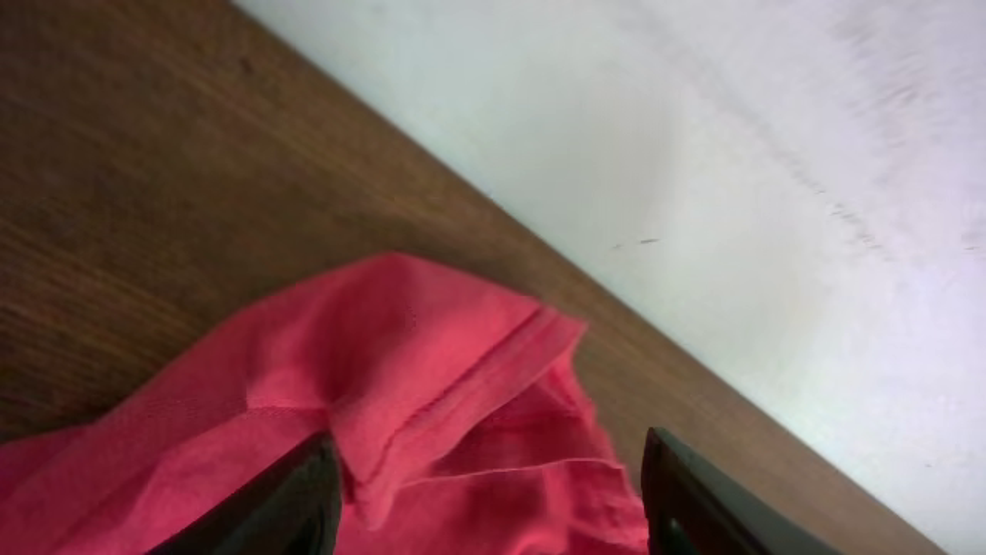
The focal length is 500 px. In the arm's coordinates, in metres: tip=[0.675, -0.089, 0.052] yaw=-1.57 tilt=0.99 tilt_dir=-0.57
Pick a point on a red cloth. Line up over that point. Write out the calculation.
Red cloth: at (402, 356)
Spot straight below the gripper: (396, 452)
Gap right in the image ~ -0.002 m
Gap up in the image ~ 0.022 m
Image right, in the arm's axes = (cos(yaw), sin(yaw)) = (cos(-1.57), sin(-1.57)) = (0.001, -1.000)
Image up, in the arm's axes = (-sin(yaw), cos(yaw)) = (1.000, 0.001)
Move = gap right * image right + gap up * image up = -0.002 * (0.001, -1.000) + 0.022 * (1.000, 0.001) = (0.022, 0.002) m
New position = tip + move = (0.675, -0.089) + (0.022, 0.002) = (0.697, -0.087) m
Distance to move = sqrt(0.022**2 + 0.002**2) = 0.022 m
Lined up before the move (within 0.02 m)? 0.022 >= 0.02, so no
